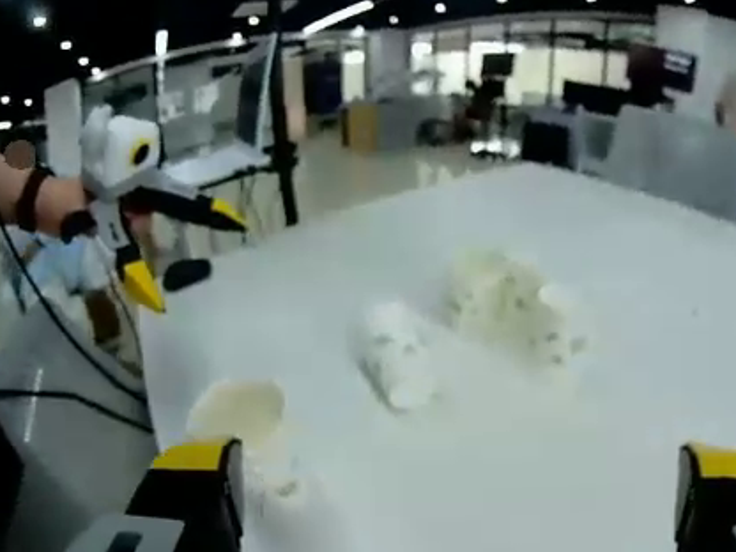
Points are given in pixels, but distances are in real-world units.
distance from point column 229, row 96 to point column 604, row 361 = 6.73 metres
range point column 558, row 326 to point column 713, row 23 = 5.23 metres
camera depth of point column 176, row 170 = 0.81 metres
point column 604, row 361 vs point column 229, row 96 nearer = point column 604, row 361
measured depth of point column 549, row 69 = 4.51 metres
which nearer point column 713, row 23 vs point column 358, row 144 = point column 713, row 23
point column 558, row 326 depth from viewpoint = 0.31 metres
